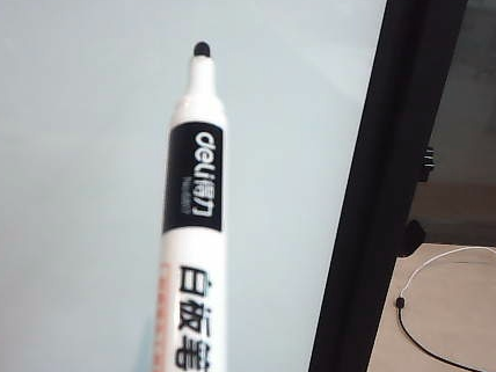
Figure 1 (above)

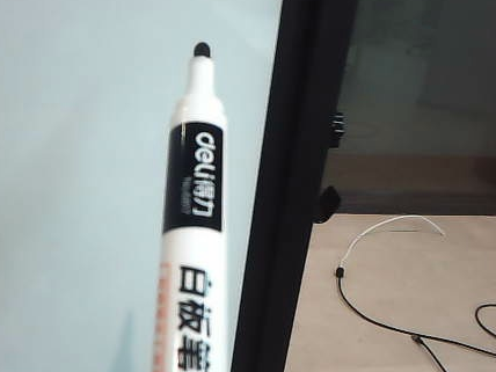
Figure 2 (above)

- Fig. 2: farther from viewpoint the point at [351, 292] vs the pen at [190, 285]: the point at [351, 292]
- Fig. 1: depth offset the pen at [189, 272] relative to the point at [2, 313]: -24.6 centimetres
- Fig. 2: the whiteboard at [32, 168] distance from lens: 29.9 centimetres
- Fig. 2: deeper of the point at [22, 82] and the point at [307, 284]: the point at [307, 284]
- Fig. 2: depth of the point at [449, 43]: 208.1 centimetres
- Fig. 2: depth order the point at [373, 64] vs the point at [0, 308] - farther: the point at [373, 64]
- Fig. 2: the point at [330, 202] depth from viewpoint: 34.1 centimetres
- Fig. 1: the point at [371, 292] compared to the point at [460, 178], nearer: the point at [371, 292]
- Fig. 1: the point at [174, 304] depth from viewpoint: 9.4 centimetres
